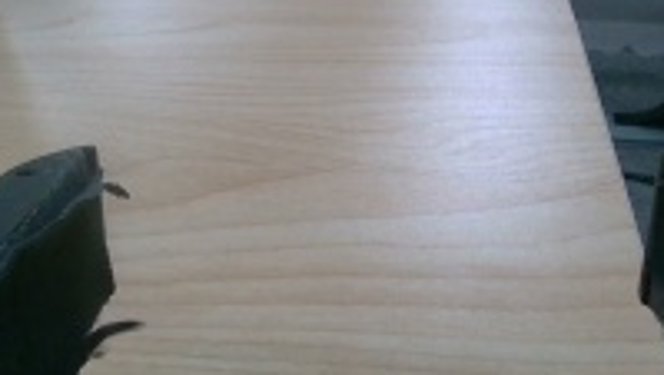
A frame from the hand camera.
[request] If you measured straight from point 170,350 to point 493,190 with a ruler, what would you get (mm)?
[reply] 102 mm
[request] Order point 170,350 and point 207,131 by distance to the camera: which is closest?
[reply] Point 170,350
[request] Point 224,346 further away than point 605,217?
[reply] No
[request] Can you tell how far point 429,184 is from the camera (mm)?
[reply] 215 mm
